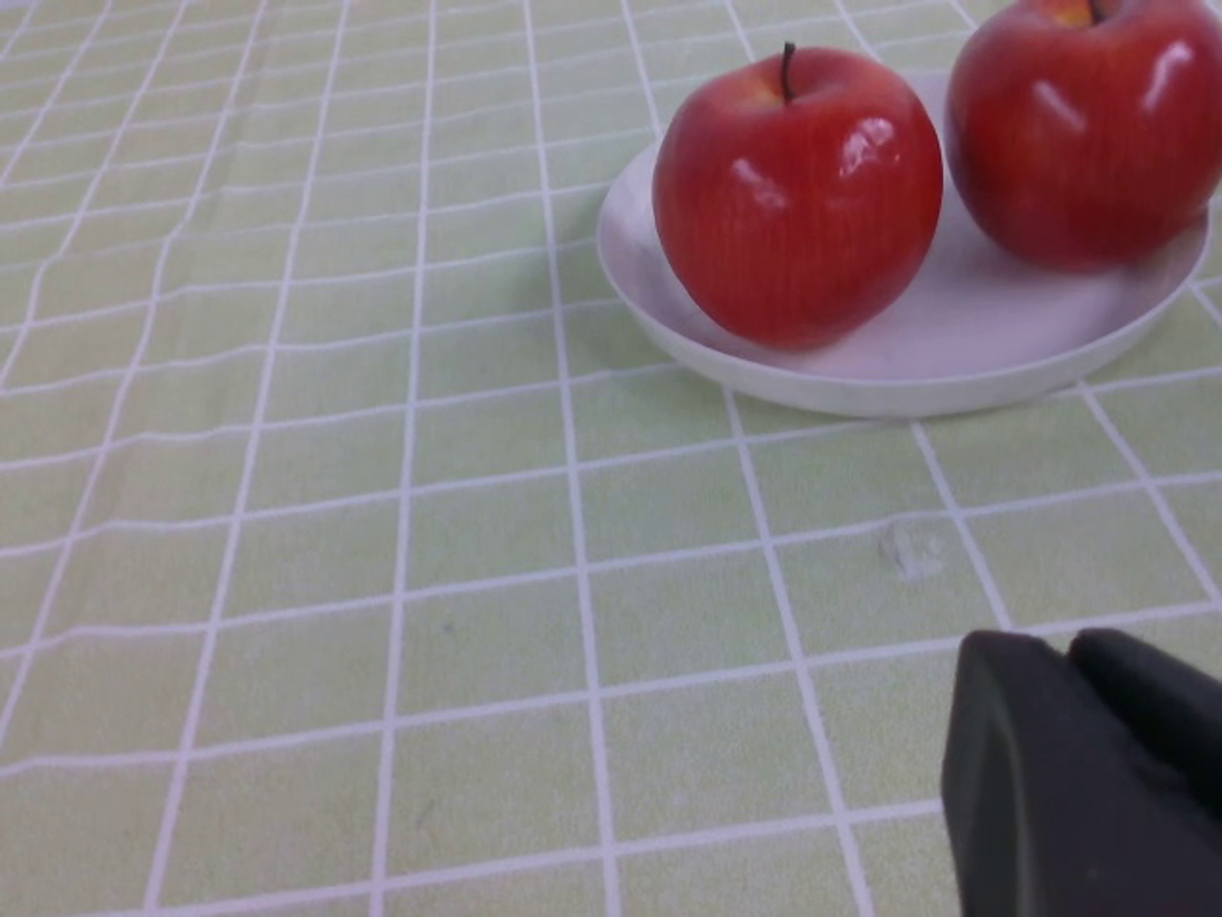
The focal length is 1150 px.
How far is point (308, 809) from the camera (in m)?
0.258
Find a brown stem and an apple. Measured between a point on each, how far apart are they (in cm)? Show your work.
Brown stem: at (787, 90), depth ≈ 31.2 cm
Apple: at (799, 163), depth ≈ 29.6 cm
Offset in the image plane ≈ 2.4 cm
Depth offset = 31.2 - 29.6 = 1.6 cm
Distance = √(offset in the image plane² + depth offset²) = √(2.4² + 1.6²) = 2.9 cm
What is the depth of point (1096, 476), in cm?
30.1
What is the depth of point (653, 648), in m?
0.279
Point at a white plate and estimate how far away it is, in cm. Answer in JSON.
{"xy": [986, 333], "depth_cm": 34.6}
